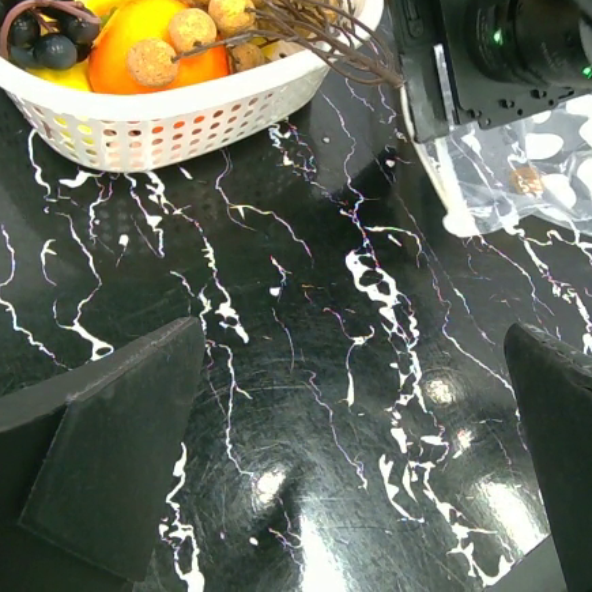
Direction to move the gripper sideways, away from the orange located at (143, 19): right.
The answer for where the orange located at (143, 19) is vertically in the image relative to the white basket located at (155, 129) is up.
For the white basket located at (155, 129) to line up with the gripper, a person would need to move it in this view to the right.
